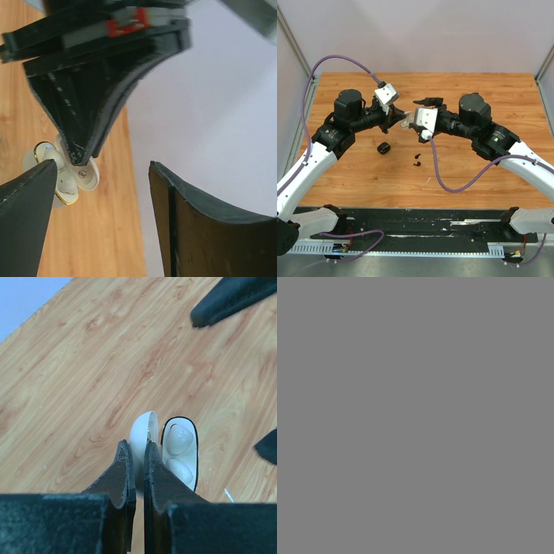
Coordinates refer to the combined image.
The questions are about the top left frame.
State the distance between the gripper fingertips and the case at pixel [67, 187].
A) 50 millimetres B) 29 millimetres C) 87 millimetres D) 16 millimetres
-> A
